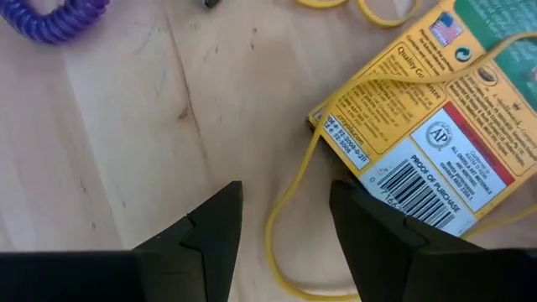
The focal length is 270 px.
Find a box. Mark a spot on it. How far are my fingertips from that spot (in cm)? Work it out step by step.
Where the fingertips would meet: pixel (293, 196), depth ≈ 10.9 cm
Box: pixel (433, 142), depth ≈ 9.5 cm
Ahead = object depth - fingertip depth = 9.5 - 10.9 = -1.4 cm
Right of the fingertips ≈ 4.8 cm
Down from the fingertips ≈ -2.1 cm
Distance = sqrt(ahead^2 + right^2 + down^2) = sqrt((-1.4)^2 + 4.8^2 + (-2.1)^2) = 5.4 cm
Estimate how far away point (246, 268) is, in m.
0.110
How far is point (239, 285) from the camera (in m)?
0.110
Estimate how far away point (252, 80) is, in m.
0.106
